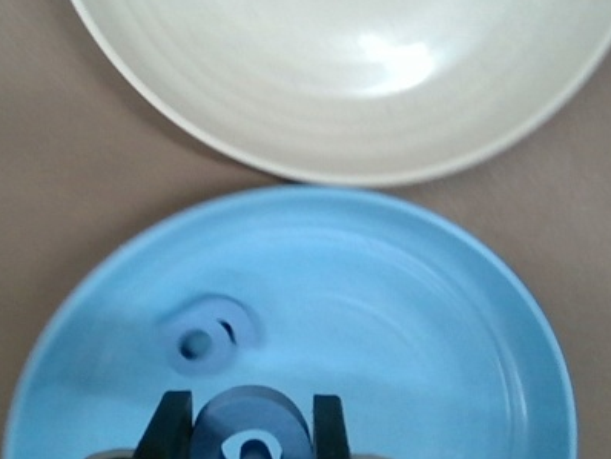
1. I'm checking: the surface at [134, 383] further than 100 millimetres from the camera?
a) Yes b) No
a)
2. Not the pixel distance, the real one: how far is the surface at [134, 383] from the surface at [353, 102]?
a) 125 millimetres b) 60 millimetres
a)
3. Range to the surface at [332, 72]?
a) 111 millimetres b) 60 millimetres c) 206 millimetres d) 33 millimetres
c)
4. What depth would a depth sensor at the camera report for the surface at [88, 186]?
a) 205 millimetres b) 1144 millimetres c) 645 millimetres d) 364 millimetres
a)
